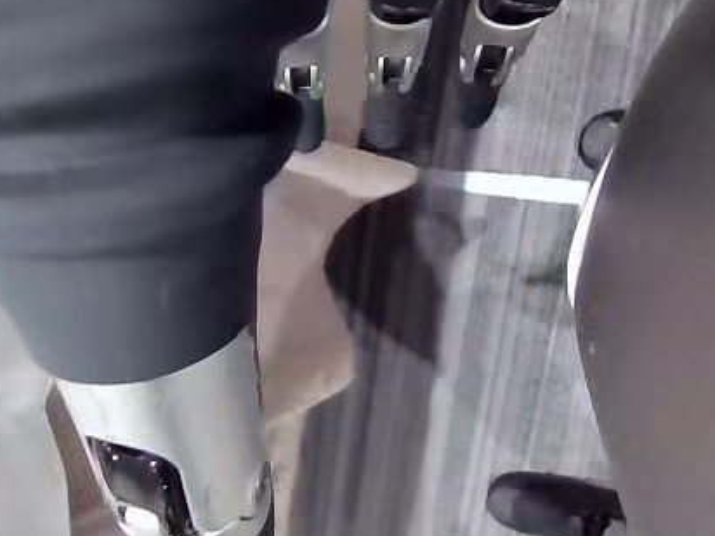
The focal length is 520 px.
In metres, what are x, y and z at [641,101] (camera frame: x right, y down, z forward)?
(0.052, -0.031, 0.101)

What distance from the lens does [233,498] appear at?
0.269ft

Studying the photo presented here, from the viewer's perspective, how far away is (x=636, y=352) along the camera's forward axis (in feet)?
0.36

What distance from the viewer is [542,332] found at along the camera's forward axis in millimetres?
665

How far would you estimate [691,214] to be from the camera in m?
0.08

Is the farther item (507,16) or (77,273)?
(507,16)

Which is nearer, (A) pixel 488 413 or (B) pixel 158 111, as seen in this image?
(B) pixel 158 111

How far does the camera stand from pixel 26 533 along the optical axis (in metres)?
0.20

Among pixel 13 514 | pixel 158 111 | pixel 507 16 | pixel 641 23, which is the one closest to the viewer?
pixel 158 111

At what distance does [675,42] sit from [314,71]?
0.09 metres

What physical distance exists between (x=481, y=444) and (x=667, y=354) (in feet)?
2.18

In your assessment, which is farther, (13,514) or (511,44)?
(13,514)

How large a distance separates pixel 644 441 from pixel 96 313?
99 mm

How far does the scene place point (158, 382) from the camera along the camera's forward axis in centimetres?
6.8

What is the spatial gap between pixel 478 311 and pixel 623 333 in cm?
58.6

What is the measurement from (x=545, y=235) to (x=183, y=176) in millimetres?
640

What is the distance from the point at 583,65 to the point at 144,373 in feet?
2.12

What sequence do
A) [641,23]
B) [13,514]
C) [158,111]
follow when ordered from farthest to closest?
[641,23] → [13,514] → [158,111]

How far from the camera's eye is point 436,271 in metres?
0.71

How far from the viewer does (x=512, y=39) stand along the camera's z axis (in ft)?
0.45

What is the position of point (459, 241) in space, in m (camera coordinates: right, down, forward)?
(0.130, -0.034, 0.693)

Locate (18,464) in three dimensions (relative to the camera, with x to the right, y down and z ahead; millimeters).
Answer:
(-131, 76, 191)

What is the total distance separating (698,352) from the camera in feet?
0.28
